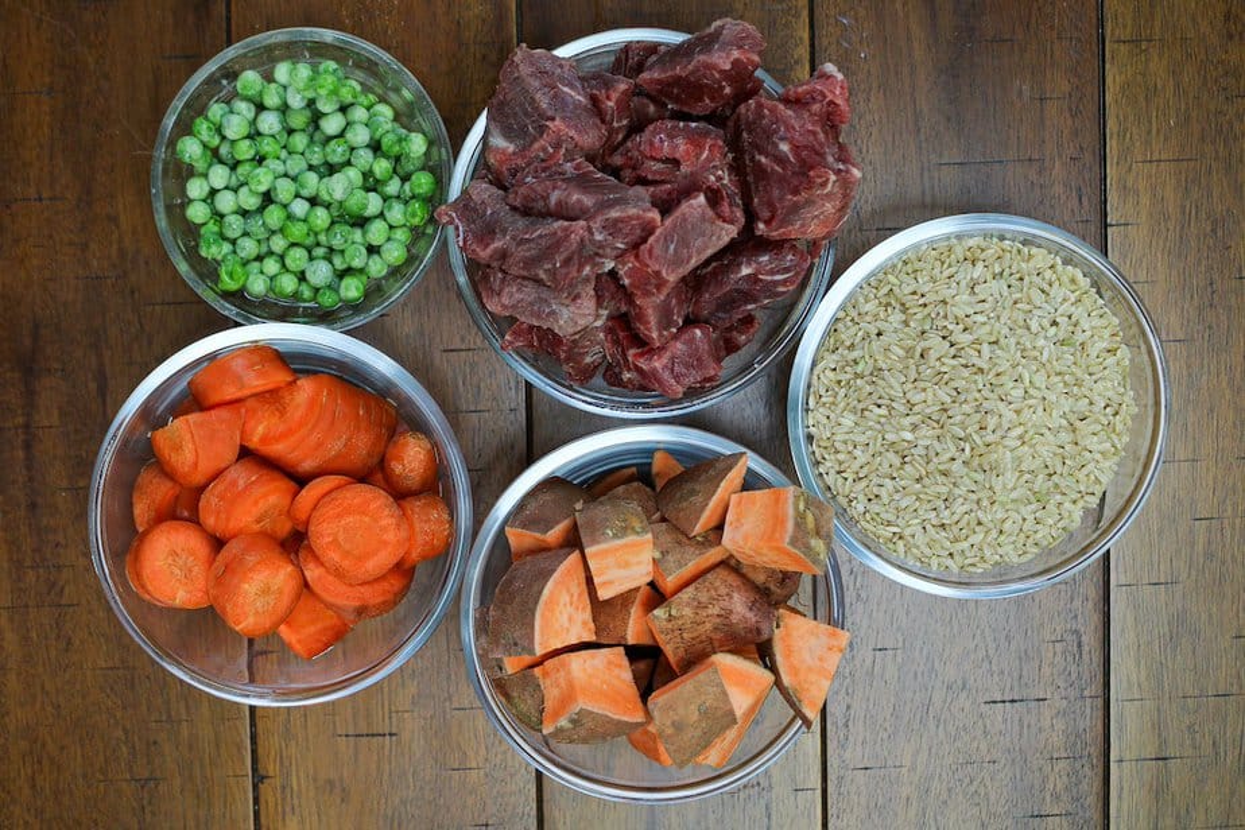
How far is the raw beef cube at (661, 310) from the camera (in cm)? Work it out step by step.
Opposite edges: (683, 280), (648, 344)
Real span: about 2.3 cm
Span in pixels = sqrt((683 - 648)^2 + (344 - 280)^2) = 73 px
Focal length: about 1820 px
Depth = focal length * real span / span in pixels = 1820 * 2.3 / 73 = 57.3 cm
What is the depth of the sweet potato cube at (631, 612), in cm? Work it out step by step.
Opposite edges: (592, 604), (659, 604)
Real span: about 2.2 cm
Span in pixels = 659 - 592 = 67 px
Depth = focal length * real span / span in pixels = 1820 * 2.2 / 67 = 59.8 cm
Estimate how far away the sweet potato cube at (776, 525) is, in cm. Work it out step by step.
Opposite edges: (722, 530), (833, 530)
Real span: about 3.5 cm
Span in pixels = 833 - 722 = 111 px
Depth = focal length * real span / span in pixels = 1820 * 3.5 / 111 = 57.4 cm
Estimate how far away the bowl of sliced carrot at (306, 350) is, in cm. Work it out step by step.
Opposite edges: (87, 513), (473, 513)
Real span: about 13.0 cm
Span in pixels = 473 - 87 = 386 px
Depth = focal length * real span / span in pixels = 1820 * 13.0 / 386 = 61.3 cm
